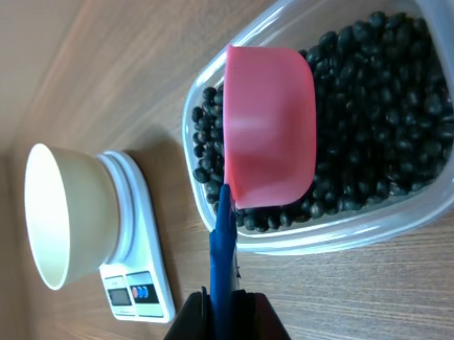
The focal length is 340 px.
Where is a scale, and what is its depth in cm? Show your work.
Pixel: (133, 274)
Opposite edges: (106, 152), (144, 320)
Apparent size = sqrt((144 - 106)^2 + (320 - 152)^2) = 172 px
True size: about 21.2 cm
Distance = focal length * true size / apparent size = 340 * 21.2 / 172 = 41.9 cm
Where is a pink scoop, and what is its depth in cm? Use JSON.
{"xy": [270, 95], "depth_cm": 12.4}
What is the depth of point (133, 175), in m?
0.395
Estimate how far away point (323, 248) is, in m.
0.163
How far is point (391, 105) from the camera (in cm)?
17.3
